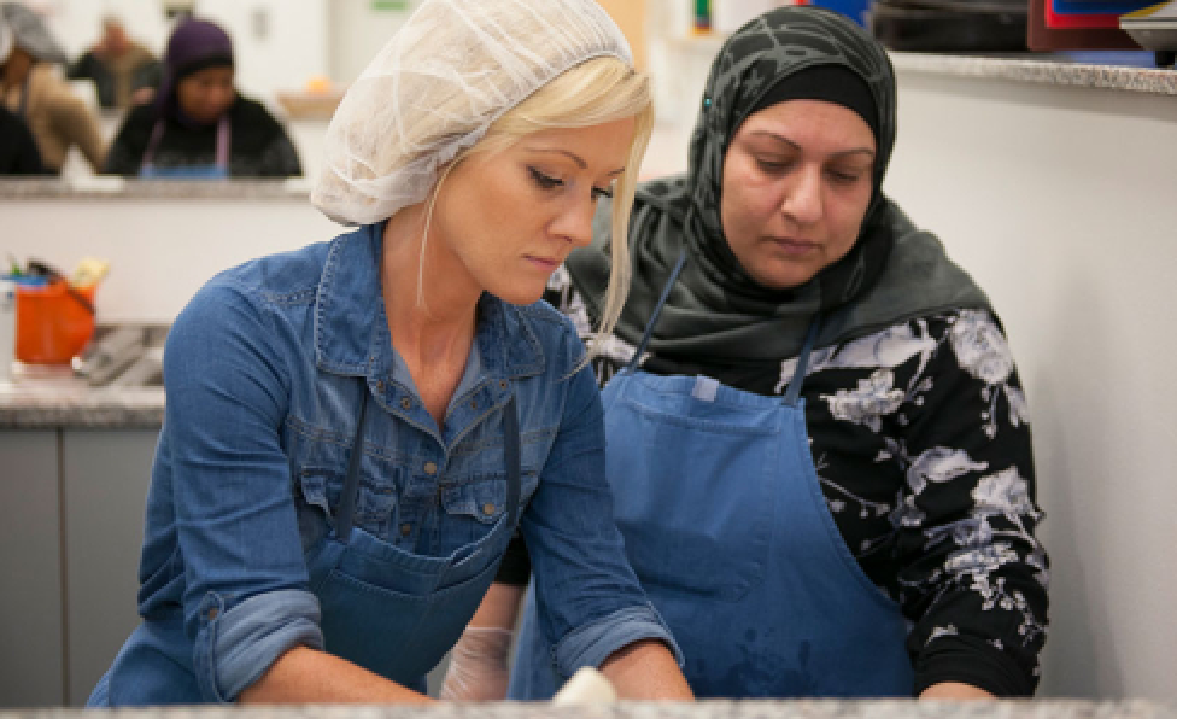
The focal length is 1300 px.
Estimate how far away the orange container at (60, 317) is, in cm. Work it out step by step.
Opposite edges: (56, 281), (56, 364)
True span ≈ 15.6 cm
Span in pixels = 364 − 281 = 83 px
Depth = focal length × true span / span in pixels = 1300 × 15.6 / 83 = 244.3 cm
